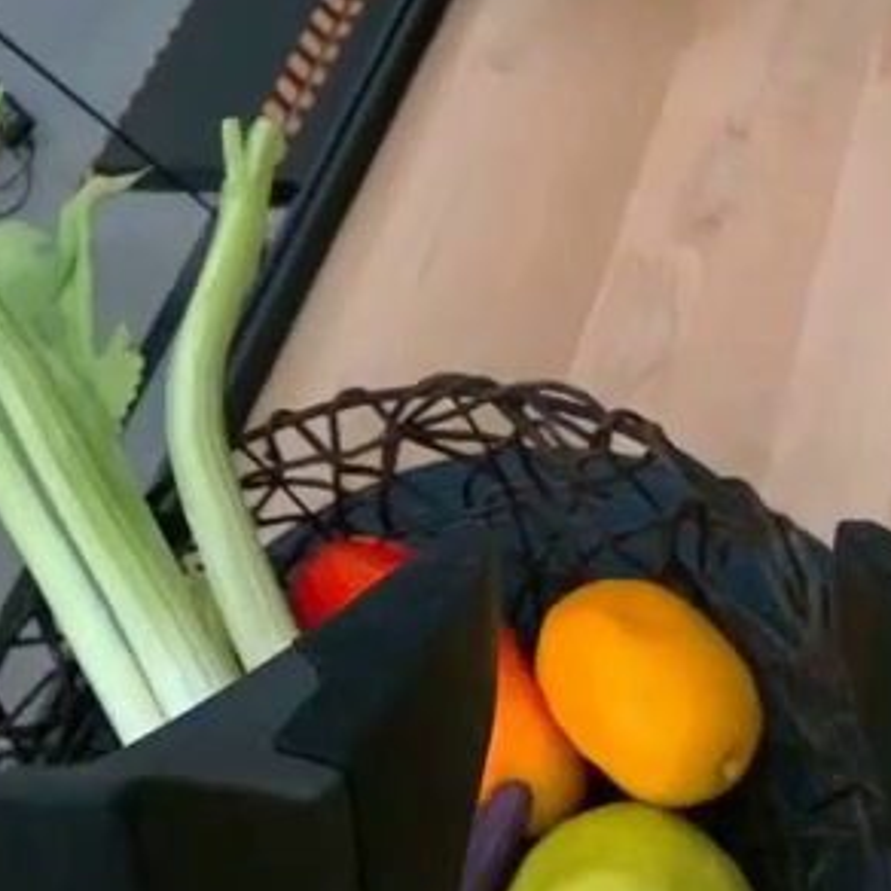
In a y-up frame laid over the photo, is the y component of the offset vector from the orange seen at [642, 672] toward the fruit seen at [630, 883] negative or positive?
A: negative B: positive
A
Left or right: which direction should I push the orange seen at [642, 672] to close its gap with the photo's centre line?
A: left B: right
A
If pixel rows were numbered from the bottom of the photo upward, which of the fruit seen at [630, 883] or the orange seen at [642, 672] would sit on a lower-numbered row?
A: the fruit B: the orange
A
